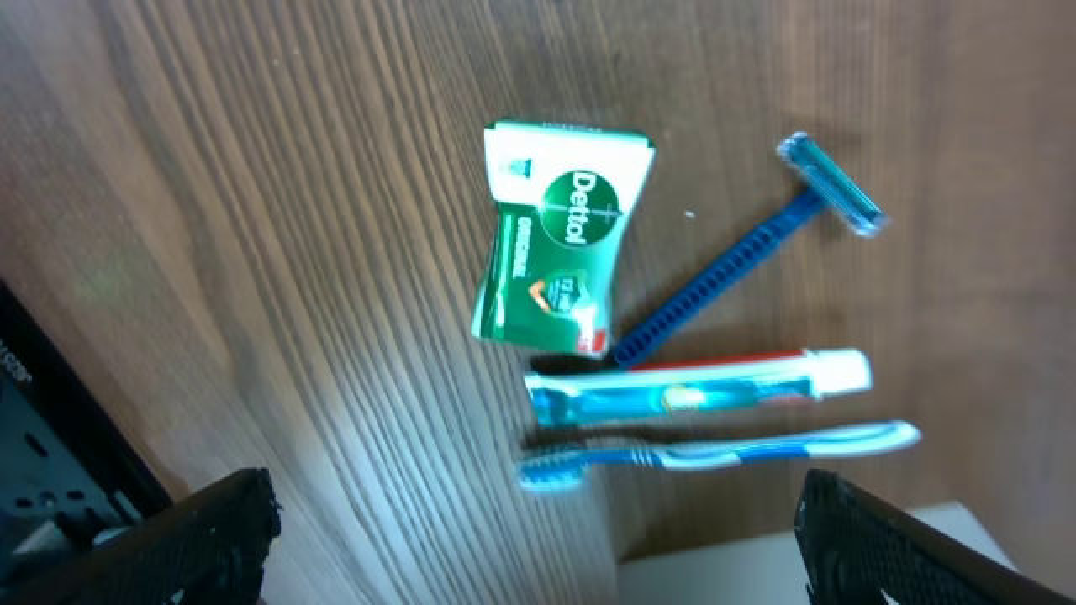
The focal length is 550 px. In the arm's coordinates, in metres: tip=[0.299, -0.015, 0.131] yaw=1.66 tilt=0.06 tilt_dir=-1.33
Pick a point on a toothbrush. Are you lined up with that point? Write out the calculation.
Toothbrush: at (555, 468)
Where the gripper would land: (556, 254)
Gap right in the picture: about 0.002 m
Gap up in the picture: about -0.121 m
Picture right, in the arm's axes = (cos(yaw), sin(yaw)) = (cos(1.66), sin(1.66)) = (-0.089, 0.996)
Picture up, in the arm's axes = (-sin(yaw), cos(yaw)) = (-0.996, -0.089)
Move = gap right * picture right + gap up * picture up = 0.002 * (-0.089, 0.996) + (-0.121) * (-0.996, -0.089) = (0.120, 0.013) m
Target = tip + move = (0.299, -0.015) + (0.120, 0.013) = (0.419, -0.002) m
Distance to move = sqrt(0.120^2 + 0.013^2) = 0.121 m
Lined up (within 0.02 m)? 0.121 >= 0.02, so no
